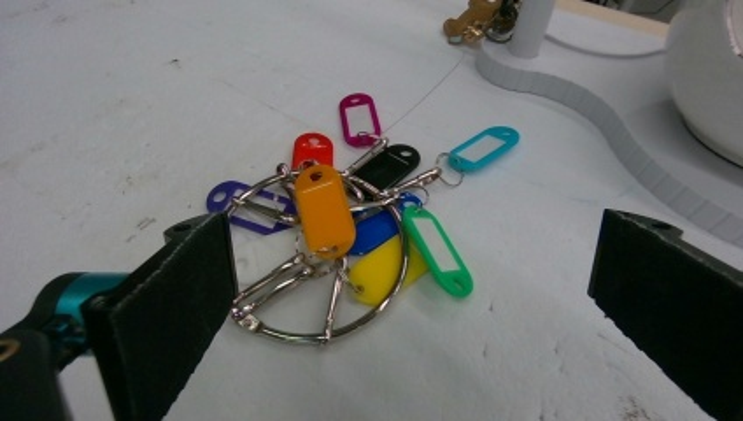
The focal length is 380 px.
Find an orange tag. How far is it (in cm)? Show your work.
Position in the image: (325, 209)
Endpoints: (298, 219), (349, 205)
Size in pixels = √((349 − 298)² + (219 − 205)²) = 53 px
Actual size ≈ 2.3 cm
Depth = focal length × actual size ÷ size in pixels = 380 × 2.3 ÷ 53 = 16.5 cm
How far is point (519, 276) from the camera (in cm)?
16.8
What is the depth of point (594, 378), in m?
0.142
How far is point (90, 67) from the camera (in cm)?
26.5
